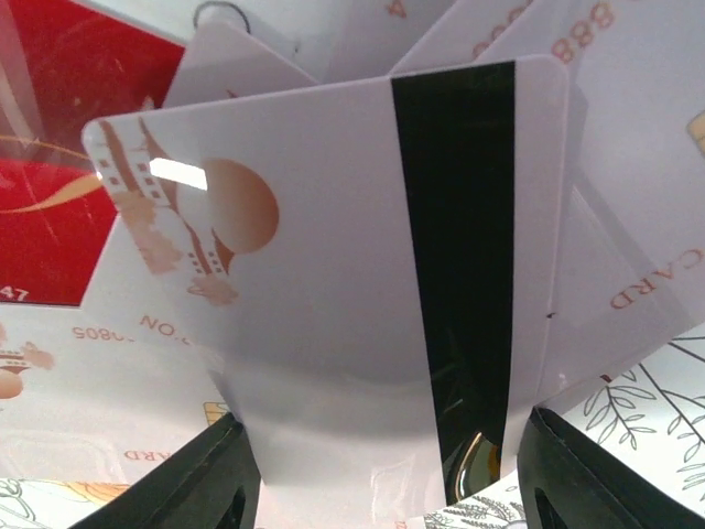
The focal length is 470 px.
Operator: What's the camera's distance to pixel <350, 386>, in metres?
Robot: approx. 0.082 metres
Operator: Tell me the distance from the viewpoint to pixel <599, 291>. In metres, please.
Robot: approx. 0.067 metres
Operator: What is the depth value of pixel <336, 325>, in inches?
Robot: approx. 2.9 inches
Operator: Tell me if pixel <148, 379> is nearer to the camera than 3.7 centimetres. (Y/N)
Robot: N
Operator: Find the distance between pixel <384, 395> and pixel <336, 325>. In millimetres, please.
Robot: approx. 18 millimetres
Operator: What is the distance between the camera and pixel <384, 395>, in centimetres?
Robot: approx. 8.2 centimetres
